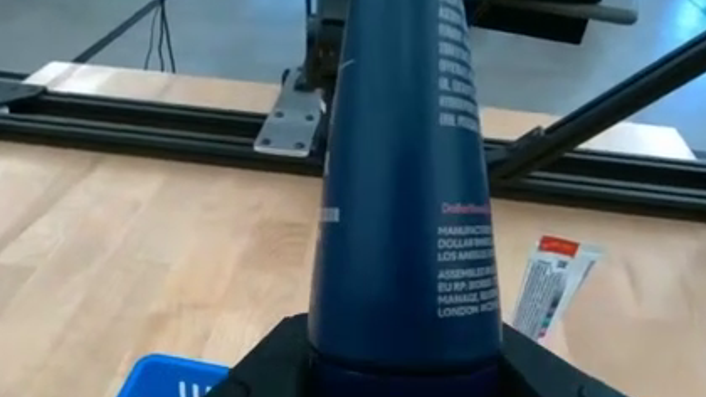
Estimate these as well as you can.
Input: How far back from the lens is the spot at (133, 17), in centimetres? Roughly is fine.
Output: 307 centimetres
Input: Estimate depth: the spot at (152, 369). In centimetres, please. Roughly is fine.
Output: 26 centimetres
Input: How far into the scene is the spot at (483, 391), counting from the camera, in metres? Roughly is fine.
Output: 0.08 metres
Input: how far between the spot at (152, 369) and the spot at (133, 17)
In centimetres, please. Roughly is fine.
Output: 322 centimetres
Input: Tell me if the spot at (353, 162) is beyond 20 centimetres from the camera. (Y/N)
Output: N
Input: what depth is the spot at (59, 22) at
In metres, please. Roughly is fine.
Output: 2.99 metres
